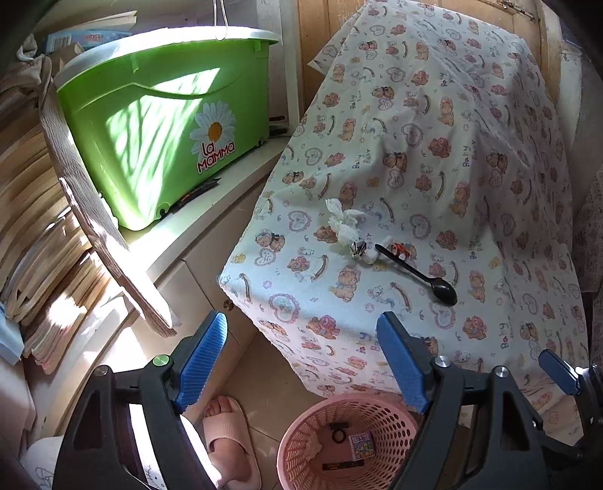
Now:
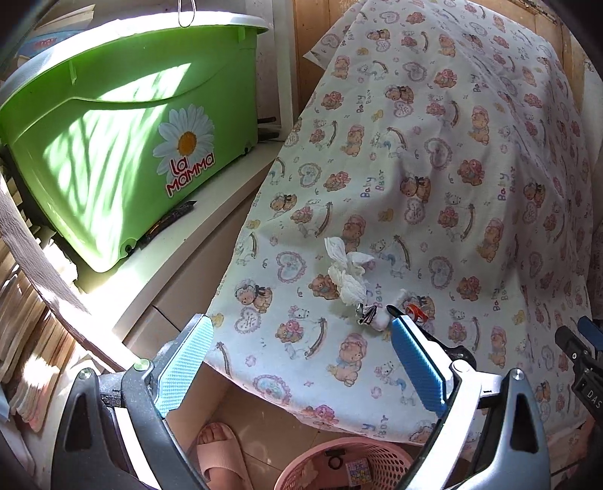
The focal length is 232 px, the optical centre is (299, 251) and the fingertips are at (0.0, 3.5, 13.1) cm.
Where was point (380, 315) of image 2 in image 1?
[370, 251]
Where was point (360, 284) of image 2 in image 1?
[354, 230]
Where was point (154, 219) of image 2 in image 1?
[186, 190]
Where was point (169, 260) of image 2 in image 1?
[198, 220]
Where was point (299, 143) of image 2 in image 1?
[305, 134]
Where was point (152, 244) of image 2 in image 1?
[182, 210]
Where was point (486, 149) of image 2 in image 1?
[452, 129]
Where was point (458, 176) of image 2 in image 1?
[429, 151]
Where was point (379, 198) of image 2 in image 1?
[366, 169]
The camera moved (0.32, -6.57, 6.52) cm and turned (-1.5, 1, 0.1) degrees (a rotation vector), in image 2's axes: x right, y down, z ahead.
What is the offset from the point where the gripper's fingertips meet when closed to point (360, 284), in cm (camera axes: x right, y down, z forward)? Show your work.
Same point in image 1: (354, 230)
Lens distortion: small
Corrected for the turn = (354, 230) rotated by (1.5, -1, -0.1) degrees = (350, 224)
Parallax in y = 224 - 284 = -60 px
Pixels from centre = 224 - 251 = -27 px
Depth = (focal length * move down - pixels from centre * move ahead) / parallax = (232 * (-6.57) - (-27) * 6.52) / (-60) = (-1524.24 - (-176.04)) / (-60) = -1348.2 / (-60) = 22.5 cm
Right of the camera: about 6.2 cm
Down from the camera: about 3.2 cm
Offset = (right, down, depth) - fingertips = (6.2, 3.2, 22.5) - (0.0, 3.5, 13.1) = (6.2, -0.3, 9.4) cm
Between the fingers? no
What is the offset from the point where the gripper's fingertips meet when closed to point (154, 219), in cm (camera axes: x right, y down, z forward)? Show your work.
Same point in image 1: (186, 190)
Lens distortion: too large to triangulate
Depth: about 26.8 cm
Right of the camera: about -19.7 cm
Down from the camera: about -4.3 cm
Offset = (right, down, depth) - fingertips = (-19.7, -4.3, 26.8) - (0.0, 3.5, 13.1) = (-19.7, -7.8, 13.7) cm
Between the fingers? no
